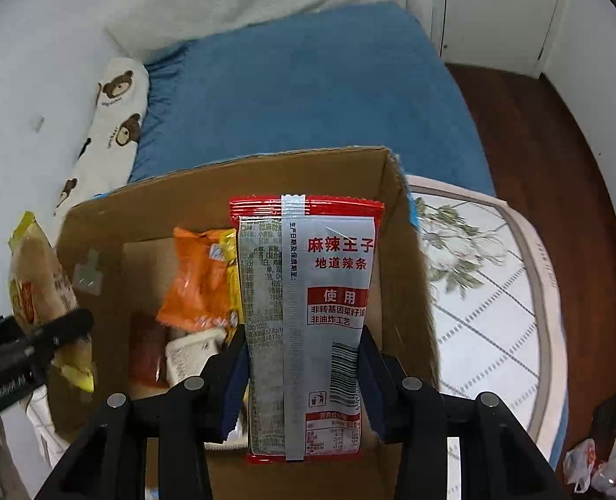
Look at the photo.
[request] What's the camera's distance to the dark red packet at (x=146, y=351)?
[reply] About 23.3 cm
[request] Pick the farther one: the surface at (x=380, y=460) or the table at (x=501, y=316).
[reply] The table at (x=501, y=316)
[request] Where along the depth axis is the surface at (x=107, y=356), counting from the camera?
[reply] About 23.9 cm
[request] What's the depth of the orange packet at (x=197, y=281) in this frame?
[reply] About 23.2 cm
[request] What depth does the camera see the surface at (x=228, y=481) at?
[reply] About 15.2 cm
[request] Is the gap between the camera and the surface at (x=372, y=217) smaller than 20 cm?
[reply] Yes
